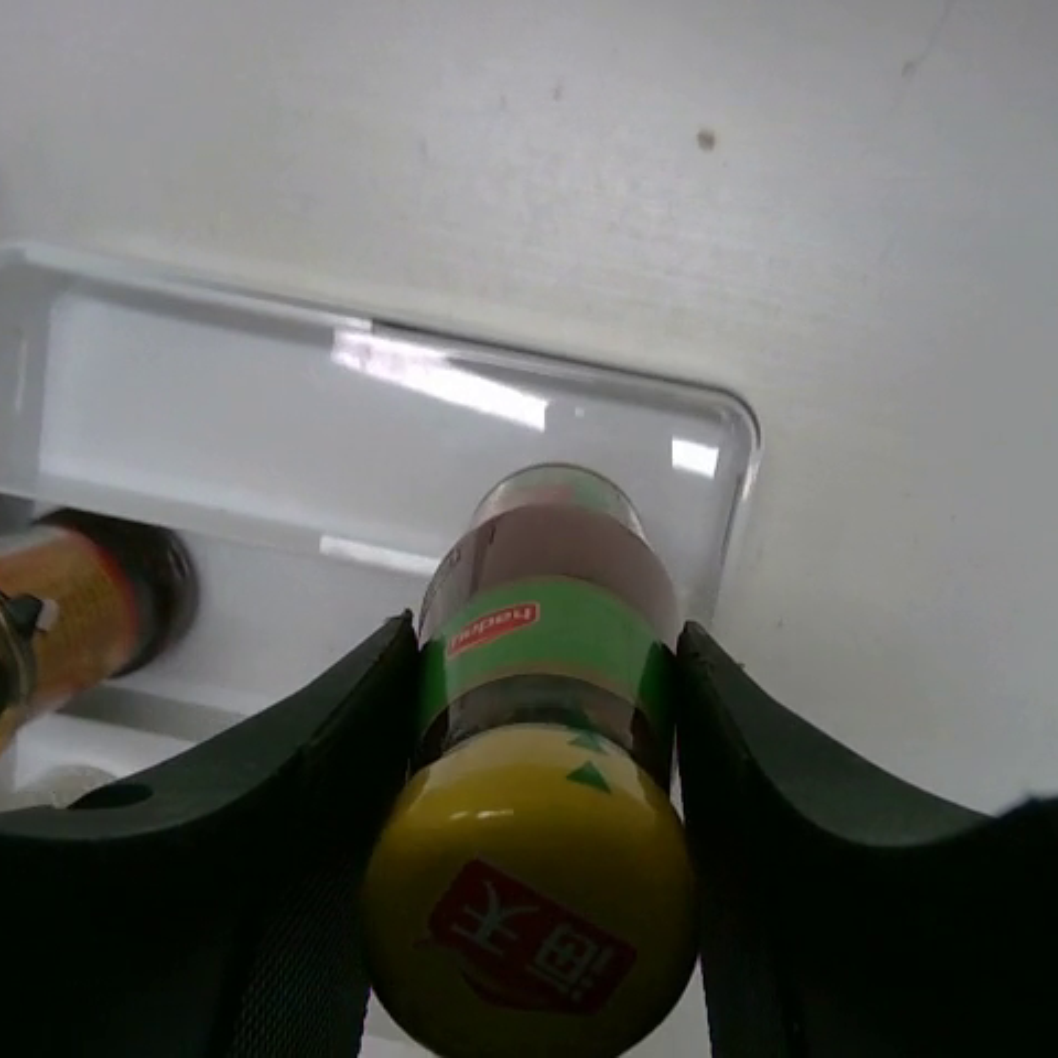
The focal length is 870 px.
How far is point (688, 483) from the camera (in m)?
0.321
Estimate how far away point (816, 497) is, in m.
0.325
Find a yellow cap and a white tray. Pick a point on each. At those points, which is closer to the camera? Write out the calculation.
Yellow cap: at (527, 882), depth ≈ 8.3 cm
White tray: at (322, 446), depth ≈ 32.5 cm
Compare the depths: 8.3 < 32.5
Answer: yellow cap
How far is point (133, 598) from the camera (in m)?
0.290
